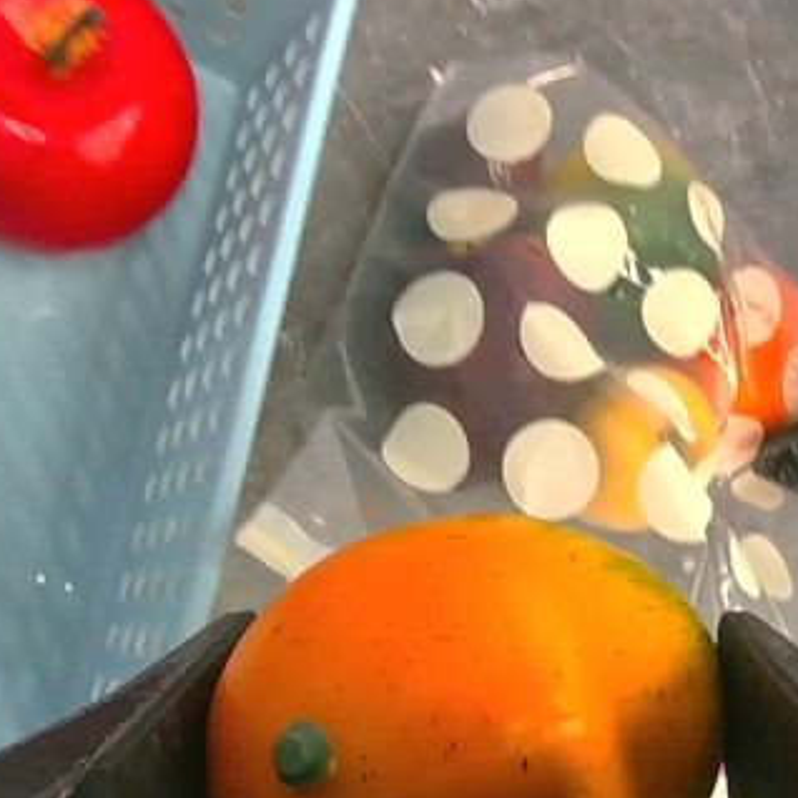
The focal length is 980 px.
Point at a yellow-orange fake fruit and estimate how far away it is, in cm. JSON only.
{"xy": [468, 721], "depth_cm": 10.3}
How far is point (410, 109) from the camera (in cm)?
37.5
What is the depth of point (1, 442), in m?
0.286
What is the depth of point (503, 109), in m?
0.332
